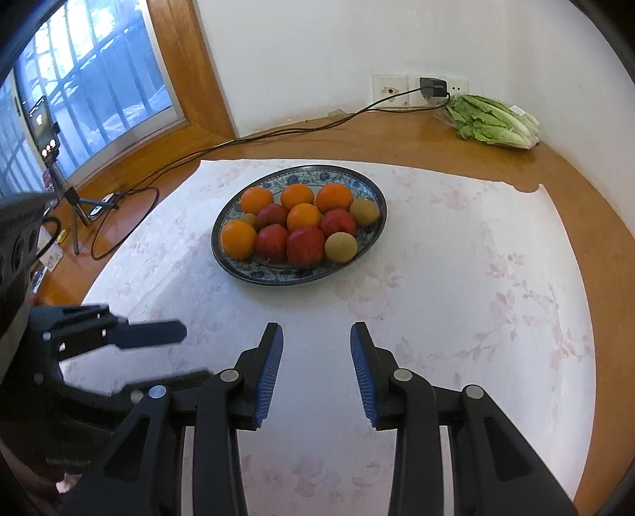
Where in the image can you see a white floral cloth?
[476, 298]

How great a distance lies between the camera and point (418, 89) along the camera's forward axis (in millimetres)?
422

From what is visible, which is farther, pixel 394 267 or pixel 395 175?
pixel 395 175

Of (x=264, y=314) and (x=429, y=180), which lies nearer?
(x=264, y=314)

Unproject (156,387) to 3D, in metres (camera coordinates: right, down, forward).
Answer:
(-0.057, 0.042, 0.064)

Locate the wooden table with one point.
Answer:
(574, 198)

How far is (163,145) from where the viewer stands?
1.465 feet

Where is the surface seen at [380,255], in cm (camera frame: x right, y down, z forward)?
(5.4, -1.1, 20.9)

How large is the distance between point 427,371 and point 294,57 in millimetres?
573

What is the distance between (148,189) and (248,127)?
272mm

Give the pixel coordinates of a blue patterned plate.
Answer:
(376, 198)

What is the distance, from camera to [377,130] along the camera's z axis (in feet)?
1.314

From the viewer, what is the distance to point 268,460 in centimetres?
11.9

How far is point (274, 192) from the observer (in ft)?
0.925

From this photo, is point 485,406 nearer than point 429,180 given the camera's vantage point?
Yes

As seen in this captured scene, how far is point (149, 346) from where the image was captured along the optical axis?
0.133m

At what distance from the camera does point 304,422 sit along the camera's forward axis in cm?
13.4

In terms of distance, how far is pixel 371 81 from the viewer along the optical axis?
0.428 metres

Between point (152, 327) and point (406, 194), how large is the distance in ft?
0.898

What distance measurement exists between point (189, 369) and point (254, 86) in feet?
1.746

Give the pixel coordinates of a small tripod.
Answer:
(44, 127)
